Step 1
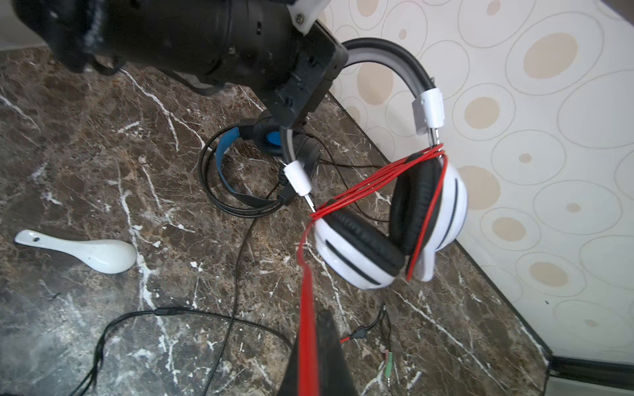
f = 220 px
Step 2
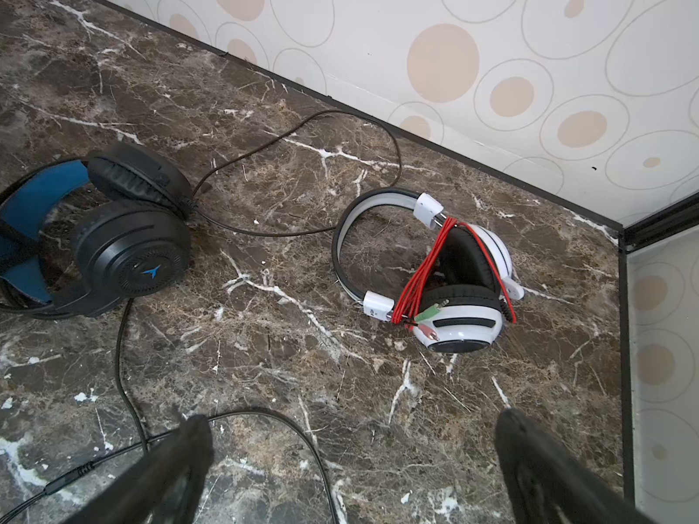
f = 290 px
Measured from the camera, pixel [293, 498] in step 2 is 30.1cm away.
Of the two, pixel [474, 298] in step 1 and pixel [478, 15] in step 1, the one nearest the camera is pixel [478, 15] in step 1.
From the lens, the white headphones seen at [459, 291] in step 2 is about 30.0cm away.
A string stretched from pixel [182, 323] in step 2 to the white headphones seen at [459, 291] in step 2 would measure 31.1cm.
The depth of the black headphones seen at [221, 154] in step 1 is 41.4cm.
